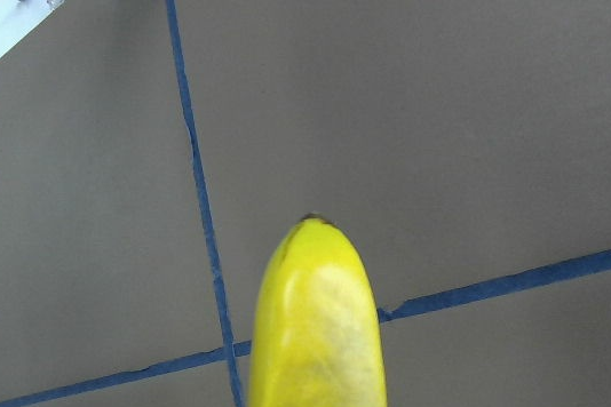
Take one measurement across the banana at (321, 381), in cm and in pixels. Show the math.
Actual span ≈ 3.5 cm
Edges: (251, 381), (383, 381)
Span in pixels = 383 − 251 = 132 px
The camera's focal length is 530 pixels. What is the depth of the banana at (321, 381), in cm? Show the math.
Distance = focal length × actual span ÷ span in pixels = 530 × 3.5 ÷ 132 = 14.1 cm
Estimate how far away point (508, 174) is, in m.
0.300
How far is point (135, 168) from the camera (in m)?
0.477
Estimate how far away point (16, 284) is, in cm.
57.0
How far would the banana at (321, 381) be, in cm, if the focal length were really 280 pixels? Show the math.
Distance = focal length × actual span ÷ span in pixels = 280 × 3.5 ÷ 132 = 7.4 cm
